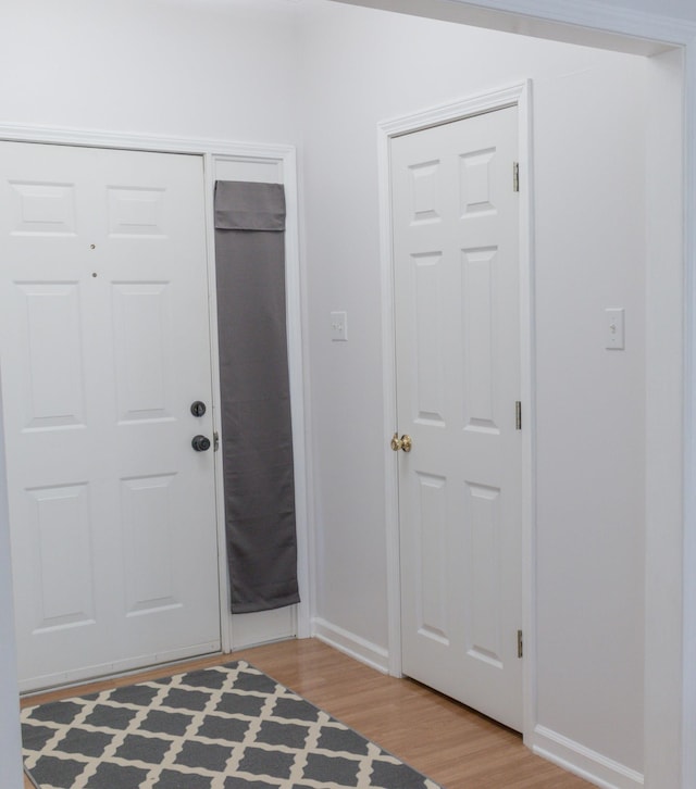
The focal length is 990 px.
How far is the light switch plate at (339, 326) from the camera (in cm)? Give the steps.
Edges: (338, 311), (339, 342)
Physical size: about 12.4 cm
Apparent size = sqrt((339 - 338)^2 + (342 - 311)^2) = 31 px
Depth = focal length * physical size / apparent size = 990 * 12.4 / 31 = 396.0 cm
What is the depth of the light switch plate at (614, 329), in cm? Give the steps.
Edges: (614, 308), (615, 351)
Physical size: about 11.9 cm
Apparent size = sqrt((615 - 614)^2 + (351 - 308)^2) = 43 px
Depth = focal length * physical size / apparent size = 990 * 11.9 / 43 = 274.0 cm
